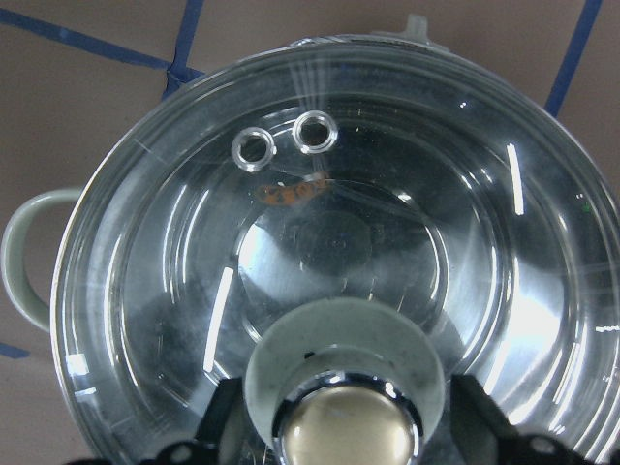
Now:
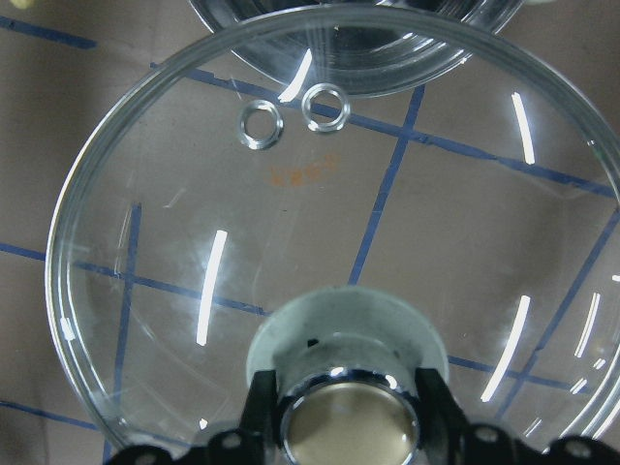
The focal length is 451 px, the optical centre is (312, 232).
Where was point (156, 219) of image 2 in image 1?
out of view
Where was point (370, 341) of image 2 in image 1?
moved
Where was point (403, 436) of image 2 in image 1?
moved
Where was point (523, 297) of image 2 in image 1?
out of view
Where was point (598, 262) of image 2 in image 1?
out of view
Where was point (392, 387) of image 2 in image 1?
moved
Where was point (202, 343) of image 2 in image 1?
out of view
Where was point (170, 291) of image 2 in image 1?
out of view
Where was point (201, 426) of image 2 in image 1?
out of view
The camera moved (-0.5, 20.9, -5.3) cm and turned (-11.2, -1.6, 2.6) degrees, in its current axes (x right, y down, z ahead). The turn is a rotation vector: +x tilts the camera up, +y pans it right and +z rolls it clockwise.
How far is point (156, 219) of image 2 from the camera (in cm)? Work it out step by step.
In image 1: out of view, so can't triangulate
Estimated depth ≈ 45.8 cm
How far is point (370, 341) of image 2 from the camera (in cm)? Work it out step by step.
In image 1: it moved, so can't triangulate
Estimated depth ≈ 15.0 cm
